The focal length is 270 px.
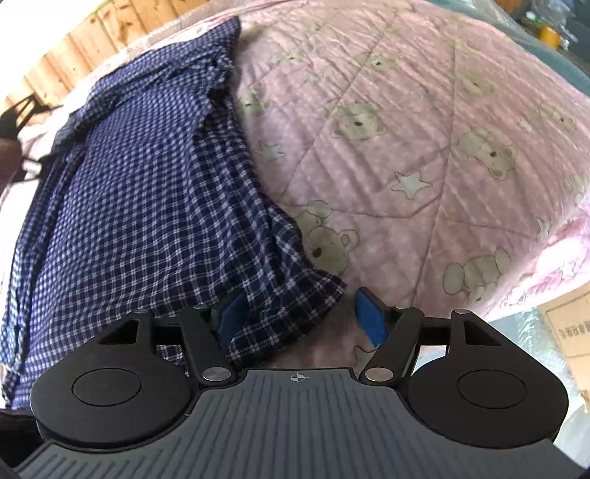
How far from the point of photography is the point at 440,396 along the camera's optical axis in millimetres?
50

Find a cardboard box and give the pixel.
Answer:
(568, 324)

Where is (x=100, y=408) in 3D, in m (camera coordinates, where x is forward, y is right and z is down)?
(0.041, -0.045, 0.035)

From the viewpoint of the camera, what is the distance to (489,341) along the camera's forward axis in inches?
2.78

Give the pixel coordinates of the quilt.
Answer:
(423,129)

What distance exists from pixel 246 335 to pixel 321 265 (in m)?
0.061

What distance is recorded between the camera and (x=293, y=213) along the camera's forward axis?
0.190 metres

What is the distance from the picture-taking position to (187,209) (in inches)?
8.66

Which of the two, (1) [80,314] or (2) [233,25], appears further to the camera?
(2) [233,25]

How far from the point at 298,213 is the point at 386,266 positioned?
7.1 centimetres

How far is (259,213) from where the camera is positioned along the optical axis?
0.183m

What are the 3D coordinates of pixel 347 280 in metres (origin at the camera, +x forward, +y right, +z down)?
(0.159, 0.027, 0.017)

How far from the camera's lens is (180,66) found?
0.358 metres

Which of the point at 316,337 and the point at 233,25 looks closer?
the point at 316,337

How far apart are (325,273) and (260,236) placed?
0.050m

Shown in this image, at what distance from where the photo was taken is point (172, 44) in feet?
1.326

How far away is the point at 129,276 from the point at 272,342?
0.144m

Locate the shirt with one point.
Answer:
(147, 203)

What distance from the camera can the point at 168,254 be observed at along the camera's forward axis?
20.2 centimetres

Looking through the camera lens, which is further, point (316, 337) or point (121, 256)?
point (121, 256)
